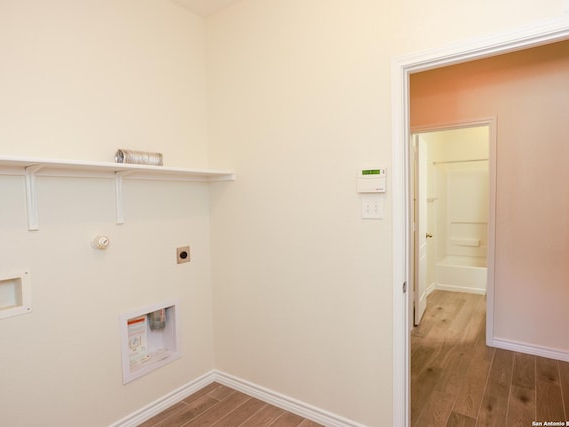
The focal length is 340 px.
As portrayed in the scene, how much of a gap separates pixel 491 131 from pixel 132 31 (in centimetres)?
306

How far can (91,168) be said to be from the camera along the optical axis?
190 centimetres

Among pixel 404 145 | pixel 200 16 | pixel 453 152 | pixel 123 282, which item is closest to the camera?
pixel 404 145

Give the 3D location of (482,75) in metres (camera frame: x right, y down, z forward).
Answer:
(1.85, -1.28, 3.05)

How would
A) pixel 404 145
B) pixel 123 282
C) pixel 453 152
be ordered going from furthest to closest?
pixel 453 152
pixel 123 282
pixel 404 145

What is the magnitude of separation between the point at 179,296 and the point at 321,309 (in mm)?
1055

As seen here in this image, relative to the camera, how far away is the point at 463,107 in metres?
3.18

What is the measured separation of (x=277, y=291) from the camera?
232cm

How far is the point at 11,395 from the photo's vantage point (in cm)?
170

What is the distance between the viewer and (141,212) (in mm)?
2230

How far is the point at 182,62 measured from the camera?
2465 mm

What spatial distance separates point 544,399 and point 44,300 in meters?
3.24

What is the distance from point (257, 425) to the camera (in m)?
2.15

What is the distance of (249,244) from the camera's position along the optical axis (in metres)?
2.45

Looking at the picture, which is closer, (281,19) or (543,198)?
(281,19)

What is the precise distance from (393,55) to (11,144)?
78.0 inches

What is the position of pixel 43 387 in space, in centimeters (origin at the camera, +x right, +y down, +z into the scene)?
(-125, 91, 180)

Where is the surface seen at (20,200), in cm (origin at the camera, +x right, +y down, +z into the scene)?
(-131, -6, 172)

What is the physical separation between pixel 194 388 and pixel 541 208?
10.7 ft

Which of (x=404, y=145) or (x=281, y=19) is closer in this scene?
(x=404, y=145)

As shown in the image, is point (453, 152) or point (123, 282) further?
point (453, 152)

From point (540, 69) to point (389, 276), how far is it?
2.45 m

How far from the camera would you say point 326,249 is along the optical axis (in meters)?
2.07
